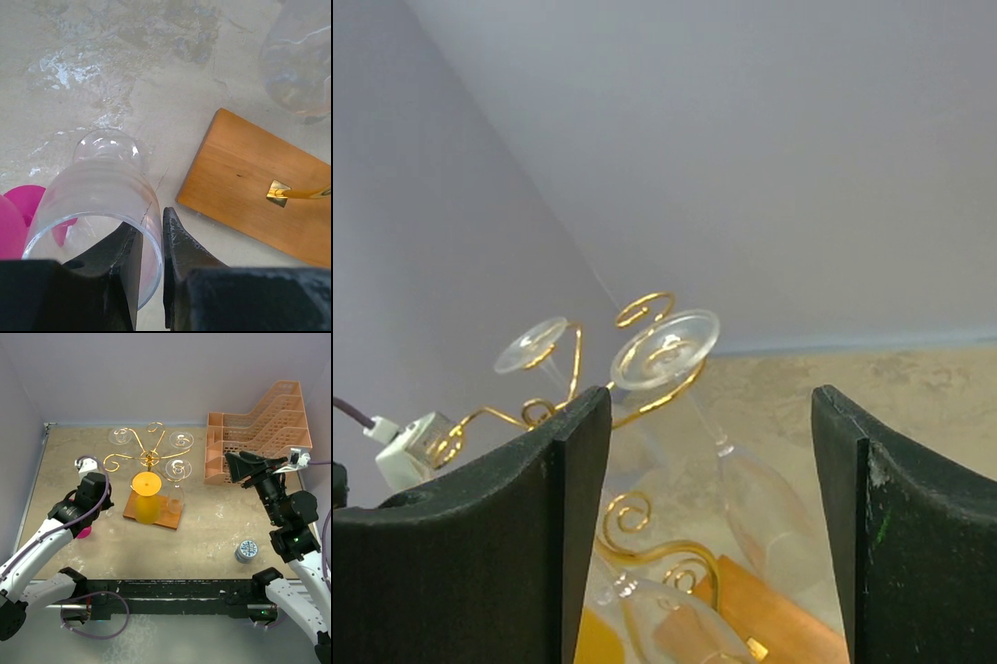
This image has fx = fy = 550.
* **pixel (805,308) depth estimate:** 824 mm
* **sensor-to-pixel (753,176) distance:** 720 mm
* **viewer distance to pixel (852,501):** 102 mm
